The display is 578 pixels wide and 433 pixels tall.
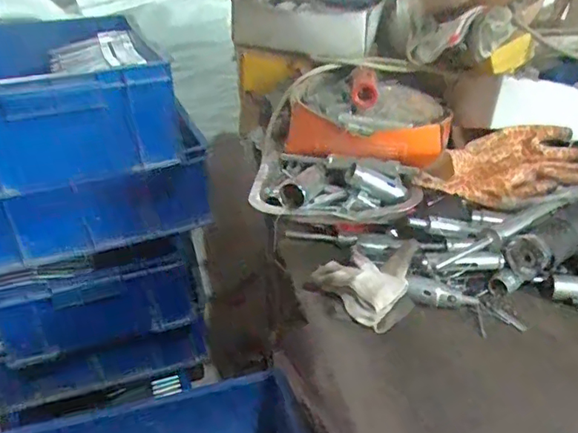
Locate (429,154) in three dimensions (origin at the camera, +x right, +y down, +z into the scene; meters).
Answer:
(0.155, -0.068, 0.573)

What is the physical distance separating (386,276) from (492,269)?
4.54 inches

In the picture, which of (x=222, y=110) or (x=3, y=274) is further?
(x=222, y=110)

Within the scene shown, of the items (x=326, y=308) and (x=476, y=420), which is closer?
(x=476, y=420)

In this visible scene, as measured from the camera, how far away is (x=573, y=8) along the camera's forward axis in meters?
0.69

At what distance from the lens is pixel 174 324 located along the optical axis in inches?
34.96

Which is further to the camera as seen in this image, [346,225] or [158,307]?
[158,307]

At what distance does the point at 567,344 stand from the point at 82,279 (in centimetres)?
65.0

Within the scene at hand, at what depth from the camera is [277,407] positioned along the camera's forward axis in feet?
2.18

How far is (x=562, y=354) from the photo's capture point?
0.44 m

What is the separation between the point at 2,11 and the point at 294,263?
0.77m

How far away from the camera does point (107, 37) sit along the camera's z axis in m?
0.88

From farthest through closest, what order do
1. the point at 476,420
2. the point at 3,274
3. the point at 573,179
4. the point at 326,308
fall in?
1. the point at 3,274
2. the point at 573,179
3. the point at 326,308
4. the point at 476,420

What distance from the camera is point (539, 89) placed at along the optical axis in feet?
1.89

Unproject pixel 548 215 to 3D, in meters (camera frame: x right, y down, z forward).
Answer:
(0.262, -0.001, 0.516)

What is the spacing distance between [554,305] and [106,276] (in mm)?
605

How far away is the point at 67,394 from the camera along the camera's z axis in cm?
94.7

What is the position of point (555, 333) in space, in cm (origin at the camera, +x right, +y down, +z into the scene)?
(23.8, 10.4, 45.7)

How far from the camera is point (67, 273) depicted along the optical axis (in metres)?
0.81

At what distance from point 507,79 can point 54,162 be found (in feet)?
1.83

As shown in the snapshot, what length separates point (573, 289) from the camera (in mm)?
485

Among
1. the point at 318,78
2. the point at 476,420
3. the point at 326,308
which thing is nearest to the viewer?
the point at 476,420

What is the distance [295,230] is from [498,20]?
0.33m
